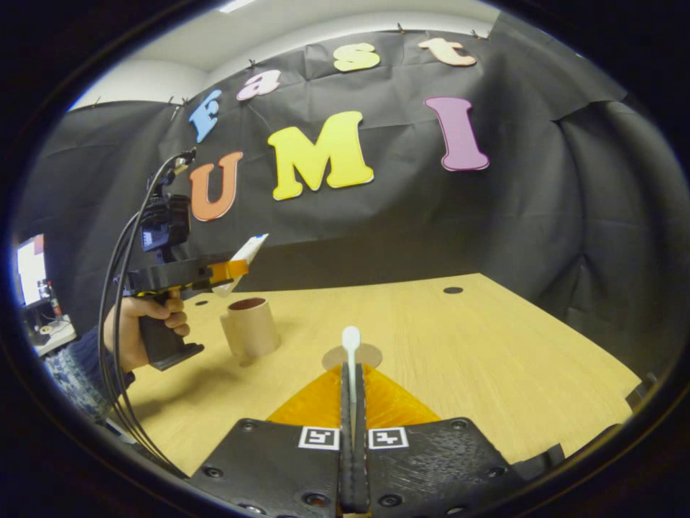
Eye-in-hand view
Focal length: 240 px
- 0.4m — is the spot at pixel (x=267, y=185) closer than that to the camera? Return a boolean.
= False
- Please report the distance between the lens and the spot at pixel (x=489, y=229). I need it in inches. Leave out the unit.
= 23.4
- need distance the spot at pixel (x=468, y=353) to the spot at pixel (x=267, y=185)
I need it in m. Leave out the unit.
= 0.818
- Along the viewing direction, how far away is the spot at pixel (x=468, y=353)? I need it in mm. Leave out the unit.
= 262
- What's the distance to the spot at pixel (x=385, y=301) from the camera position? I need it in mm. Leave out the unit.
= 552
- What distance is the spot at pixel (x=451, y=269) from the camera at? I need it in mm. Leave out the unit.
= 664
